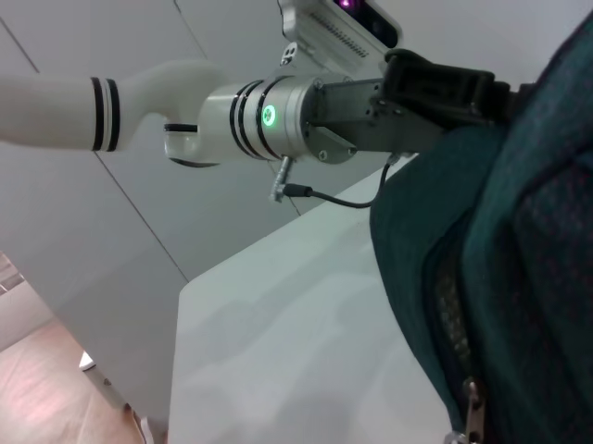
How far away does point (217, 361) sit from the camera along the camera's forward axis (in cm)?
53.6

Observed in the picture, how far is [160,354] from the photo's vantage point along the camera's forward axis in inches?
67.15

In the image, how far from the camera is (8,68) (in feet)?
4.577

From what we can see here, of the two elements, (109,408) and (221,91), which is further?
(109,408)

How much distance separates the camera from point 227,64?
1.446m

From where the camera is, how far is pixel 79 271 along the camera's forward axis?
1.586m

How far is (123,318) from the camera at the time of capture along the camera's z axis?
1653mm

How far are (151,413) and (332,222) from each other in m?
1.311

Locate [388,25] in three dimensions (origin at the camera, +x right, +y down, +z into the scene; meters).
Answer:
(0.066, -0.154, 0.434)

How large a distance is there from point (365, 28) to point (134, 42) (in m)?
1.127

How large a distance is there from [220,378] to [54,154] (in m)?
1.160

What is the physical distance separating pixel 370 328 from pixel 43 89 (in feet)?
1.011

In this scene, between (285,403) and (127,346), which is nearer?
(285,403)

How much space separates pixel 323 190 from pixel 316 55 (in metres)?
1.140

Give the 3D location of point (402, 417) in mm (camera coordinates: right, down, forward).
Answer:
(64, 124, 360)

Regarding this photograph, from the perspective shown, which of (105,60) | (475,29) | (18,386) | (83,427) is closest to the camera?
(475,29)

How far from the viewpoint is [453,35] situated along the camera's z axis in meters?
0.942

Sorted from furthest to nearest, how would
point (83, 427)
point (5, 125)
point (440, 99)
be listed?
1. point (83, 427)
2. point (5, 125)
3. point (440, 99)

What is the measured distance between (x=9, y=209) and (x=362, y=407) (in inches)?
54.59

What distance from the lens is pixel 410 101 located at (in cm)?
27.2

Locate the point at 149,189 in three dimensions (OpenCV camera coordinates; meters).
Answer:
(-0.416, -0.097, 1.530)

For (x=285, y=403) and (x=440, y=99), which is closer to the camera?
(x=440, y=99)

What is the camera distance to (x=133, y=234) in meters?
1.570
